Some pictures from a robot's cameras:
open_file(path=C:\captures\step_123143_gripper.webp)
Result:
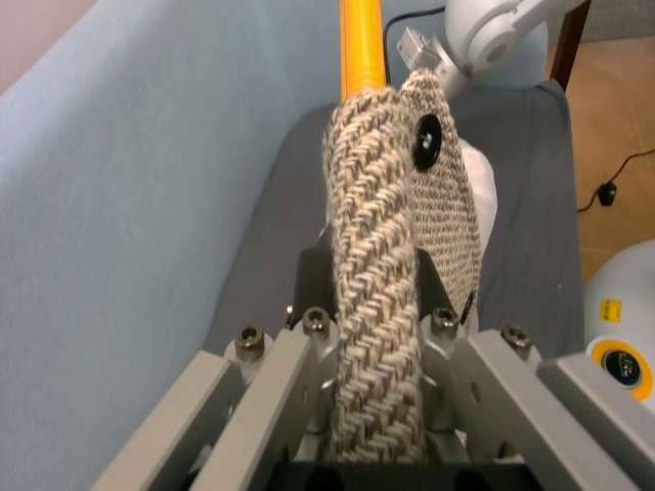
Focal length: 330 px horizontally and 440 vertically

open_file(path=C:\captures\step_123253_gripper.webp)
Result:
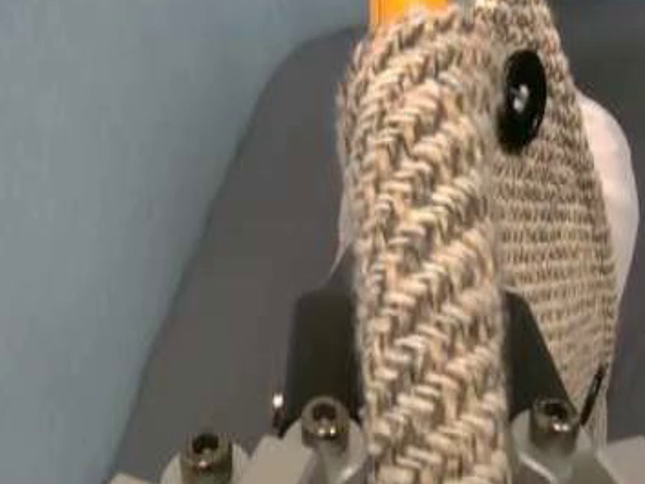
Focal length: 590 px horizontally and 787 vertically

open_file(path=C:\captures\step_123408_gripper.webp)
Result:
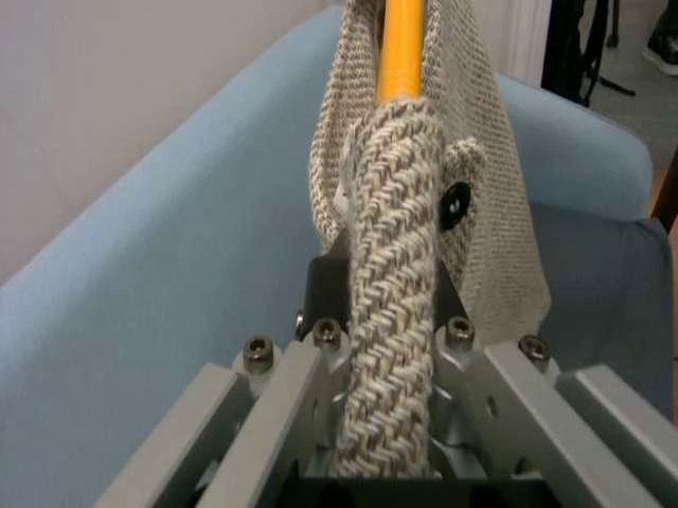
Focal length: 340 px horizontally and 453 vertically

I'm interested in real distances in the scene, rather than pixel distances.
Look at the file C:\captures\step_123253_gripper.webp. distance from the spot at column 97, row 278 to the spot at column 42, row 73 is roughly 6in
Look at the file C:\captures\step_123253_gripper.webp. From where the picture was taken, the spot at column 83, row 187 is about 23in away.
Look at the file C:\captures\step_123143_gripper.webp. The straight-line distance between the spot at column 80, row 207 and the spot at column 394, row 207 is 19in.
